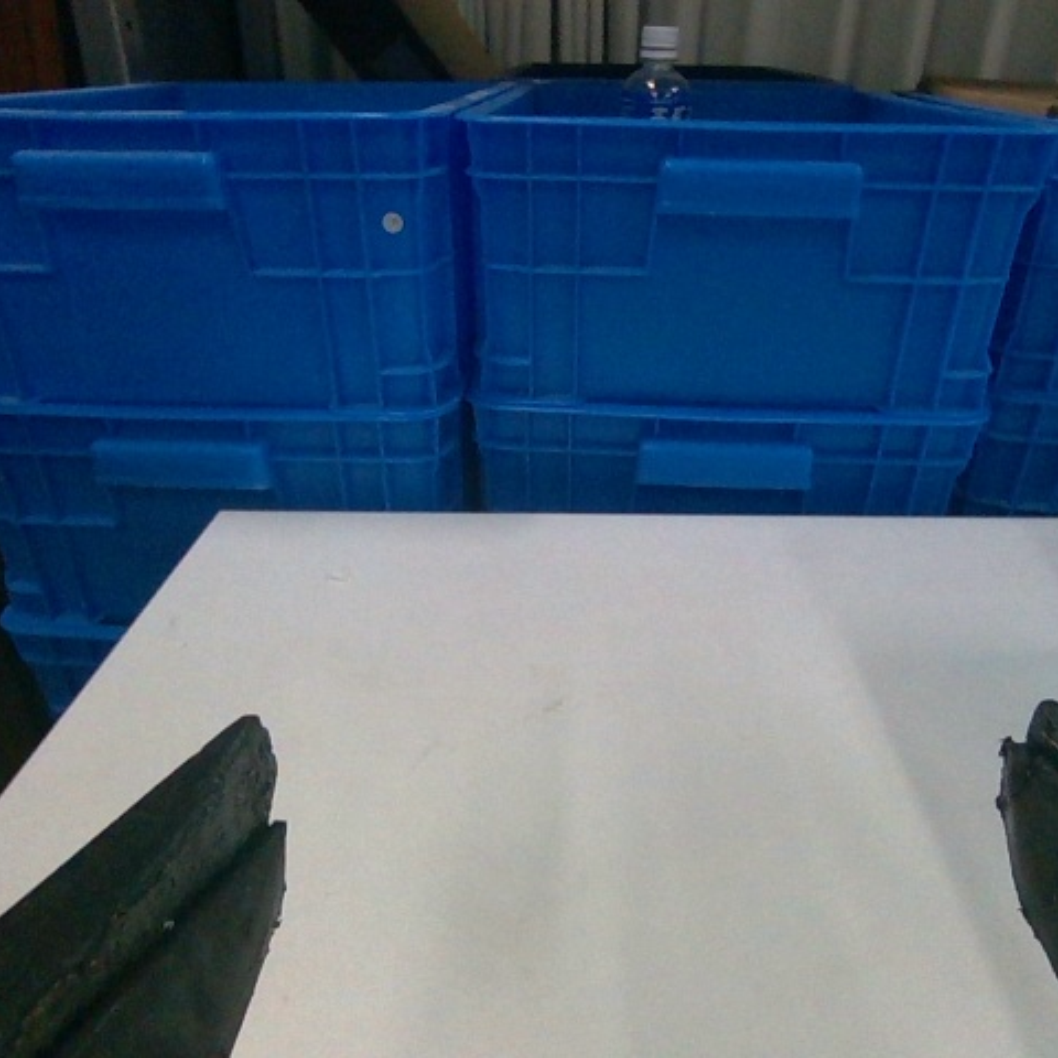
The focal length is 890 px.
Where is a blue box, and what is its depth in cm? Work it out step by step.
Position in the image: (799, 247)
Endpoints: (479, 245), (1015, 245)
Size in the image = 1015 - 479 = 536 px
Physical size: about 29.6 cm
Distance from the camera = focal length * physical size / size in the image = 890 * 29.6 / 536 = 49.1 cm
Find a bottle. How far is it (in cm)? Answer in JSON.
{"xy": [655, 89], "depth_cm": 75.3}
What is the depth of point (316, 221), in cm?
45.5
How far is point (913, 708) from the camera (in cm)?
38.6
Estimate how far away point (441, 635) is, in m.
0.43
